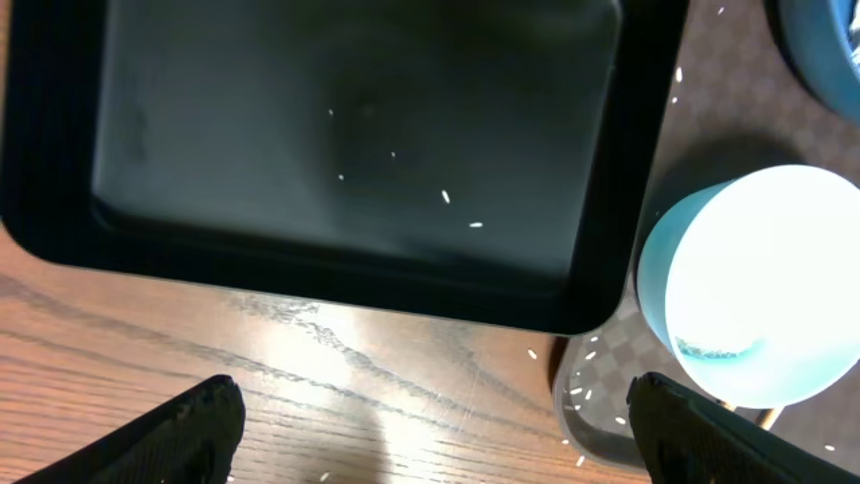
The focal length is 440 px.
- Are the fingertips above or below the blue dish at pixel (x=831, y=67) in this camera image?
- below
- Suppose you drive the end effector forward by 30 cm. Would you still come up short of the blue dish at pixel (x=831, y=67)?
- no
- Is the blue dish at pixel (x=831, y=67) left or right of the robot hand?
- right
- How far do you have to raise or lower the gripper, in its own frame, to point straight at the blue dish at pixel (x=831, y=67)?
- up 5.6 cm
